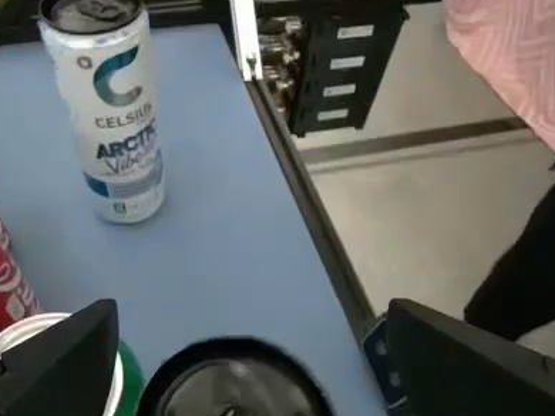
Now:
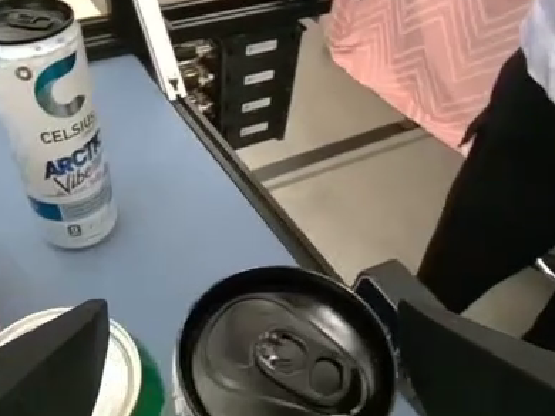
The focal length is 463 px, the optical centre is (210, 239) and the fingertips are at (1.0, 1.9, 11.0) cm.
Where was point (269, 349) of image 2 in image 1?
out of view
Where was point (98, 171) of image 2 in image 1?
[149, 157]
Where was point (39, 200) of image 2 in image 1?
[89, 175]
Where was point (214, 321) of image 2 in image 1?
[180, 381]
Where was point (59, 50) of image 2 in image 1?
[121, 43]
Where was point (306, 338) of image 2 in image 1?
out of view
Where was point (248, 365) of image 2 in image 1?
out of view
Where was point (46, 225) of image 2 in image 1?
[95, 198]
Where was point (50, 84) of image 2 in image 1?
[109, 75]
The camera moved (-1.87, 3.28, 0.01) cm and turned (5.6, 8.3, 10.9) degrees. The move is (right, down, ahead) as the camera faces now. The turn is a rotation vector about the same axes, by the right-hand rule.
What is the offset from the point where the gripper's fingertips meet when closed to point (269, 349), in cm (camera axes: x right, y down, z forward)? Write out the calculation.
Same point in image 1: out of view, so can't triangulate
Depth ≈ 11.6 cm
Right of the camera = (x - centre x) · depth / focal length = (269 - 210) · 11.6 / 463 = 1.5 cm
Down from the camera = (y - centre y) · depth / focal length = (349 - 239) · 11.6 / 463 = 2.8 cm
From the fingertips = (right, down, depth) - fingertips = (1.5, 2.8, 11.6) - (1.0, 1.9, 11.0) = (0.5, 0.9, 0.6) cm
Between the fingers? maybe
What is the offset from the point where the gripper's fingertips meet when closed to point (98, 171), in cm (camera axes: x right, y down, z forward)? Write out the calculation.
Same point in image 1: (149, 157)
Lens distortion: small
Without the rotation = (149, 157) rotated by (-5.6, -8.3, -10.9) degrees = (70, 221)
Parallax in y = 221 - 171 = 50 px
Pixels from centre = 221 - 239 = -18 px
Depth = (focal length · move down - pixels from centre · move ahead) / parallax = (463 · 3.28 - (-18) · 0.01) / 50 = (1518.64 - (-0.18)) / 50 = 1518.82 / 50 = 30.4 cm
Right of the camera = (x - centre x) · depth / focal length = (98 - 210) · 30.4 / 463 = -7.4 cm
Down from the camera = (y - centre y) · depth / focal length = (171 - 239) · 30.4 / 463 = -4.5 cm
From the fingertips = (right, down, depth) - fingertips = (-7.4, -4.5, 30.4) - (1.0, 1.9, 11.0) = (-8.4, -6.4, 19.4) cm
Between the fingers? no
